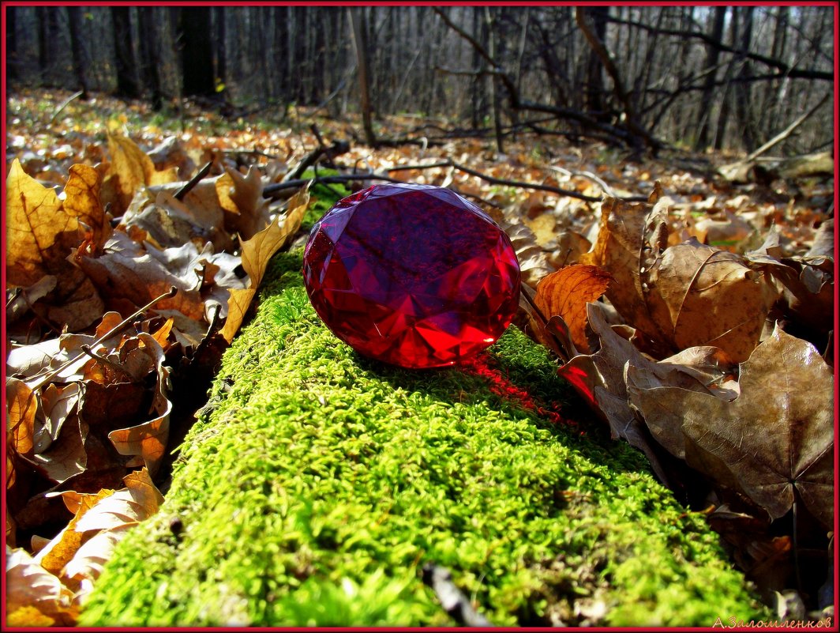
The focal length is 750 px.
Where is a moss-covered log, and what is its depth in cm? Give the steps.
Position in the image: (404, 499)
Edge pixels: (172, 484), (717, 539)
Size in pixels = √((717 − 172)² + (539 − 484)²) = 548 px
Physical size ≈ 13.1 cm
Depth = focal length × physical size ÷ size in pixels = 750 × 13.1 ÷ 548 = 17.9 cm
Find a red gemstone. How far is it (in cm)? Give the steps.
Position in the image: (412, 276)
Edge pixels: (305, 250), (519, 301)
Size in pixels = √((519 − 305)² + (301 − 250)²) = 220 px
Physical size ≈ 6.6 cm
Depth = focal length × physical size ÷ size in pixels = 750 × 6.6 ÷ 220 = 22.5 cm
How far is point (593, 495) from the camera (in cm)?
19.4
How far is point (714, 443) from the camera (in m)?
0.22
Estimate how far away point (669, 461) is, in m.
0.23
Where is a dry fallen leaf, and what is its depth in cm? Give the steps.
Position in the image: (757, 427)
Edge pixels: (628, 389), (832, 450)
Size in pixels = √((832 − 628)² + (450 − 389)²) = 213 px
Physical size ≈ 6.2 cm
Depth = focal length × physical size ÷ size in pixels = 750 × 6.2 ÷ 213 = 21.8 cm
